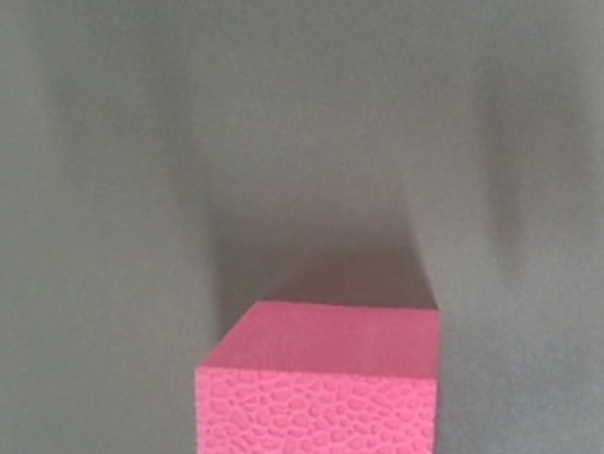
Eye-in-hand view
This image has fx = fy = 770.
Query: Roughly how far is the point at (x=585, y=40) from the point at (x=514, y=70) in the actual scene?
Result: about 2 centimeters
Query: Please estimate how far the point at (x=480, y=301) lies from the point at (x=14, y=18).
Result: about 17 centimeters
Query: The point at (x=518, y=247) — depth?
Result: about 23 centimeters
Query: Is the camera more than 10 centimeters away from the point at (x=585, y=397)? Yes or no?
Result: yes
Query: Tell me the distance from the viewpoint to the point at (x=585, y=40).
Result: about 22 centimeters
Query: Estimate how far from the lens the point at (x=60, y=411) is.
Result: about 27 centimeters
